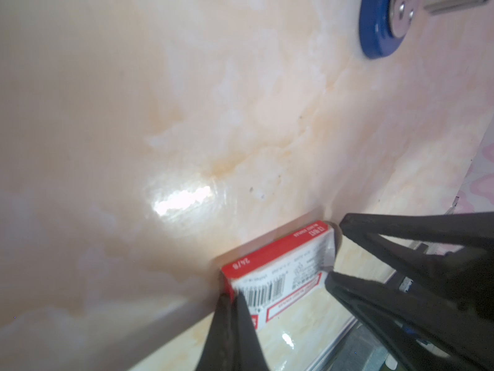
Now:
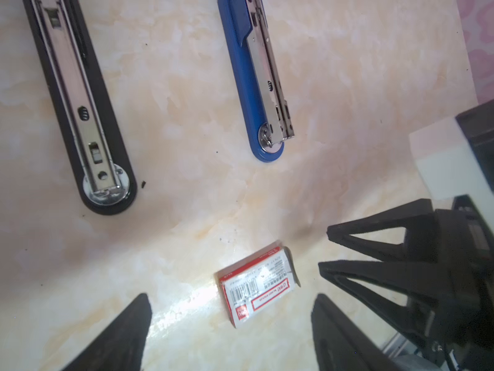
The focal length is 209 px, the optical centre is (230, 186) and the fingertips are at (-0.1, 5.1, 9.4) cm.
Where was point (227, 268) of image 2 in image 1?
[244, 246]
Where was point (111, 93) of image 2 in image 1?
out of view
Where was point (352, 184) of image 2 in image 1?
[411, 145]
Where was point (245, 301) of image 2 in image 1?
[261, 309]
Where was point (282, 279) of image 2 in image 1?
[316, 274]
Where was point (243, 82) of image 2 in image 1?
out of view
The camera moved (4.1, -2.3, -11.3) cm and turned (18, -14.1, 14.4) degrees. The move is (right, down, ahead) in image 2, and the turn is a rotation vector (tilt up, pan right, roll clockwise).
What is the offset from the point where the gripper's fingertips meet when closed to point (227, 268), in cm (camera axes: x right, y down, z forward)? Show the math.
Match in image 1: (244, 246)
Lens distortion: small
With the camera's turn undone = (244, 246) rotated by (-18, 14.1, -14.4) degrees = (332, 319)
Parallax in x = 332 - 227 = 105 px
Pixels from centre = 332 - 230 = 102 px
Depth = (focal length * move right - pixels from centre * move ahead) / parallax = (209 * 4.1 - 102 * (-11.3)) / 105 = (856.9 - (-1152.6)) / 105 = 2009.5 / 105 = 19.1 cm
Right of the camera: about -0.2 cm
Down from the camera: about 7.0 cm
From the fingertips = (right, down, depth) - fingertips = (-0.2, 7.0, 19.1) - (-0.1, 5.1, 9.4) = (-0.1, 1.9, 9.7) cm
Between the fingers? no
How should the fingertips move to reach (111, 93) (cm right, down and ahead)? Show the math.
Match in image 1: out of view, so can't triangulate
Depth by eye: about 16.0 cm
Right of the camera: about -9.1 cm
Down from the camera: about -6.6 cm
From the fingertips = (right, down, depth) - fingertips = (-9.1, -6.6, 16.0) - (-0.1, 5.1, 9.4) = (-9.0, -11.7, 6.6) cm
Between the fingers? no
